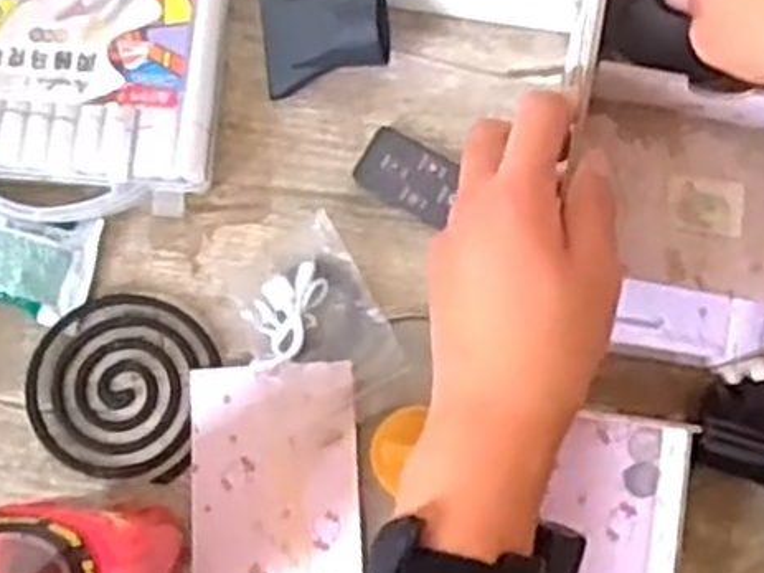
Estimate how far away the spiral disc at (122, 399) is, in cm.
64.9
